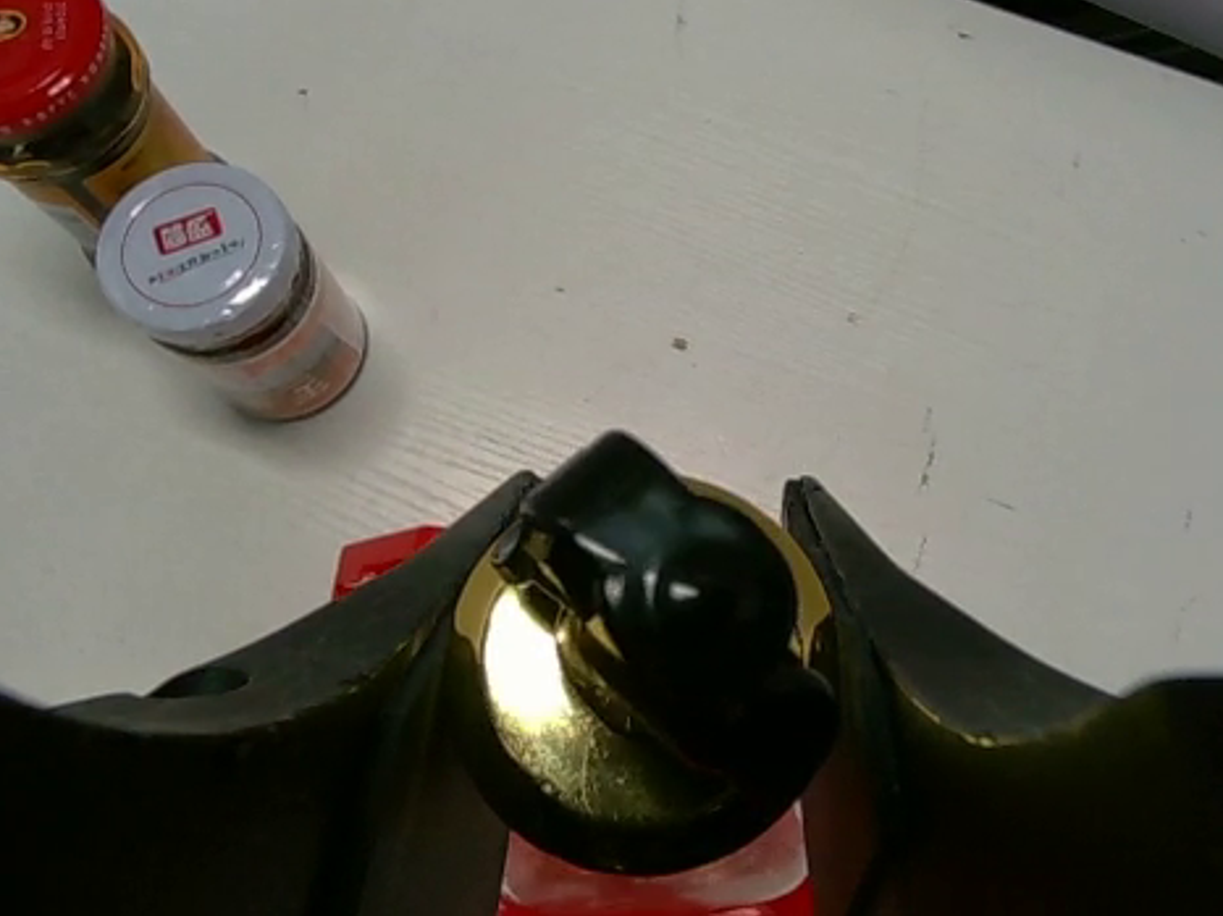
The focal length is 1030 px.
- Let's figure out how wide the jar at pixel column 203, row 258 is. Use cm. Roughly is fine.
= 6
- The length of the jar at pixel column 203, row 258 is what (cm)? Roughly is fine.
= 10
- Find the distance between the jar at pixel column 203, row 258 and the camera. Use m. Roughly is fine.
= 0.33
